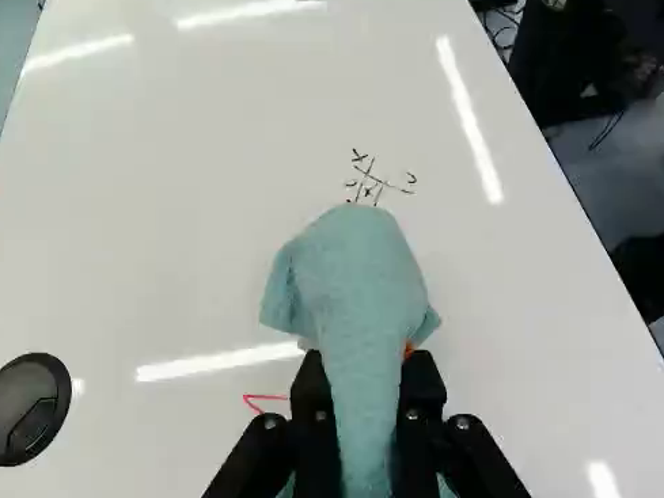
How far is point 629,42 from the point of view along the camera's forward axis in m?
1.104

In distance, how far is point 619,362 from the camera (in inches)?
8.31

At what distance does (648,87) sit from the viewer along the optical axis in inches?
48.29

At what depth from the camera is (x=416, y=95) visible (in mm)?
364

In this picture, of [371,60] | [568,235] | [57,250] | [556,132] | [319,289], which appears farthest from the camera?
[556,132]

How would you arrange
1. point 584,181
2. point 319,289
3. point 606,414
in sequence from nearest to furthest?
point 319,289 < point 606,414 < point 584,181

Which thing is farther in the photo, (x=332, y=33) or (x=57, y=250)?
(x=332, y=33)

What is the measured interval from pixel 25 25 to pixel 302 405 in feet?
10.077

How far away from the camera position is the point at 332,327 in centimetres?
15.3

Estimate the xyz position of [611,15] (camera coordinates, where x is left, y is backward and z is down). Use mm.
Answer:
(-840, -952, -705)

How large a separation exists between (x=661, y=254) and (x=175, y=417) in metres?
1.110

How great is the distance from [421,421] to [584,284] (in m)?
0.217

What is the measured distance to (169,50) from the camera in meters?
0.453

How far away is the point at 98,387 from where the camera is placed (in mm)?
255

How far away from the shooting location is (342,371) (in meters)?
0.143

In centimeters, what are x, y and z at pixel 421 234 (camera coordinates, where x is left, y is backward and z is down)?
(-8.0, -28.5, -1.3)

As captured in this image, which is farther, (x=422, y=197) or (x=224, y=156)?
(x=224, y=156)

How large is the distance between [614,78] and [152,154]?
5.326ft

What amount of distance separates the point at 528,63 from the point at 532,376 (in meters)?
1.337

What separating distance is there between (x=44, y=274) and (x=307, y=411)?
12.42 inches

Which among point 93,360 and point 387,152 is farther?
point 387,152

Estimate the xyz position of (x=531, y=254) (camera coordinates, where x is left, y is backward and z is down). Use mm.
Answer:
(-170, -261, 4)

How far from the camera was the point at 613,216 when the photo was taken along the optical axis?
1069mm
